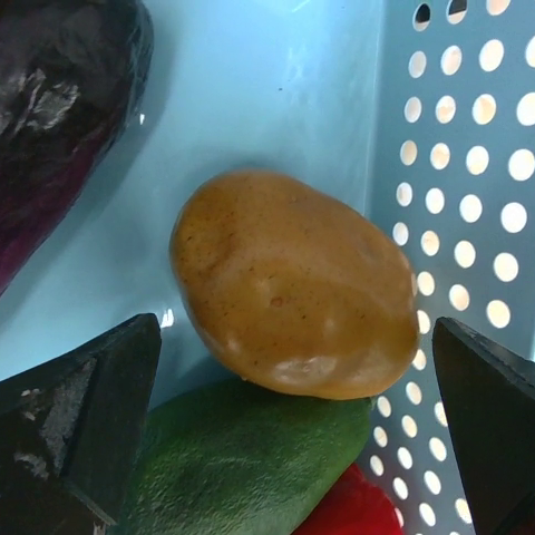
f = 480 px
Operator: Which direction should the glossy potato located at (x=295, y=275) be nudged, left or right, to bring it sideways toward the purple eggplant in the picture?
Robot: Left.
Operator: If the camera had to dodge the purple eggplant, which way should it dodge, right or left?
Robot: Right.
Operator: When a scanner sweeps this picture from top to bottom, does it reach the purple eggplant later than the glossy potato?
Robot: No.
